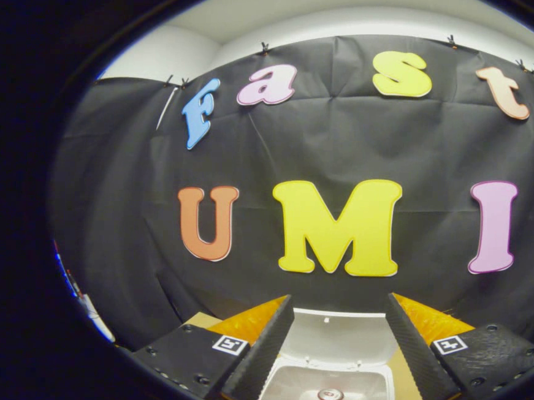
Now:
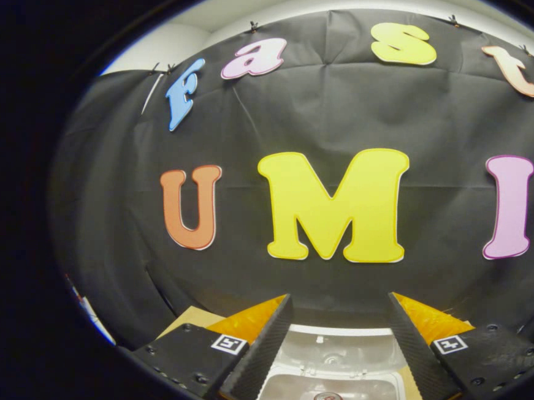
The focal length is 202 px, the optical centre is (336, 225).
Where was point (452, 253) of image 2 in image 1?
[440, 268]
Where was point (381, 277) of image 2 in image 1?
[377, 288]
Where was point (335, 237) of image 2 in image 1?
[338, 255]
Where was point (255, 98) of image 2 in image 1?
[269, 127]
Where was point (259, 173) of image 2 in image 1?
[273, 197]
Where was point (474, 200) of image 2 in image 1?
[460, 222]
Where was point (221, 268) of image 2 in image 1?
[234, 278]
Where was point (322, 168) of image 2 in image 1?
[328, 195]
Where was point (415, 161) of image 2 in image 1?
[408, 190]
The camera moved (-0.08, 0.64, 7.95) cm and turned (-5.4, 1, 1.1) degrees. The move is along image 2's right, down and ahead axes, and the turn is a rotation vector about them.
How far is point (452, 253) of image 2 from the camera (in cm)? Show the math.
Same point in image 1: (440, 268)
Lens distortion: too large to triangulate
Depth by eye ≈ 41.9 cm
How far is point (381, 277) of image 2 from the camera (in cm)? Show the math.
Same point in image 1: (377, 288)
Lens distortion: too large to triangulate
Depth by eye ≈ 46.3 cm
